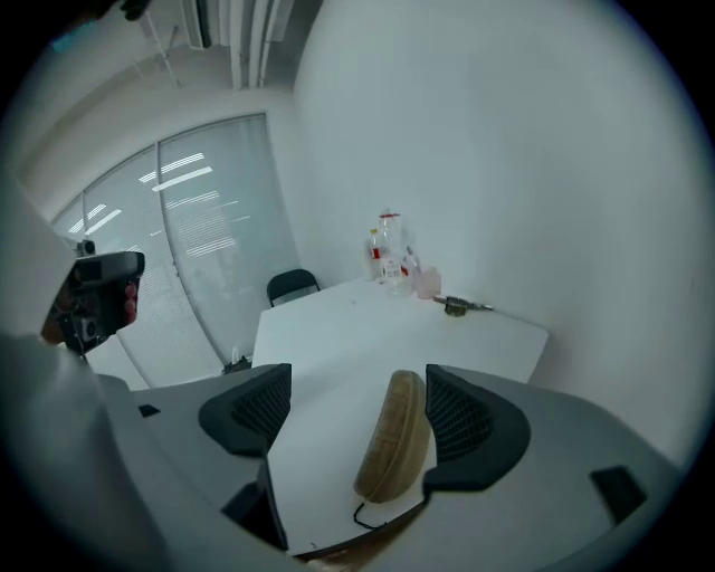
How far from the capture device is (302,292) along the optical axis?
61.96 inches

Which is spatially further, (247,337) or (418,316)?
(247,337)

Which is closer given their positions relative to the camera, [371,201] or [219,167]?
[371,201]

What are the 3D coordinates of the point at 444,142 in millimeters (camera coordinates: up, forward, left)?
(361, 326, -221)

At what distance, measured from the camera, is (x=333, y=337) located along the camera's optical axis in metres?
0.45

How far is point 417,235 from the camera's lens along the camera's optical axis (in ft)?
1.76

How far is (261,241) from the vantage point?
1.36 metres

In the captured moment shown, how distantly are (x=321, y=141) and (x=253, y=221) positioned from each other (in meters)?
0.88

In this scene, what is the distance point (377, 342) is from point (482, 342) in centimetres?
24.0

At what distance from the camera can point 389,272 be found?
0.57m

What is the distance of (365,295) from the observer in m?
0.68

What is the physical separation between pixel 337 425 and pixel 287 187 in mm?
1674

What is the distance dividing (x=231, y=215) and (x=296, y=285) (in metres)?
0.85

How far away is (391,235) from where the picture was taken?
0.55 m

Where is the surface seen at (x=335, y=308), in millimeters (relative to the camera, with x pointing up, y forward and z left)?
(-92, 617, 79)

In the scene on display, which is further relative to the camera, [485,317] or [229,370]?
[229,370]

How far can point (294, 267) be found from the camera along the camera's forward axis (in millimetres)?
1535

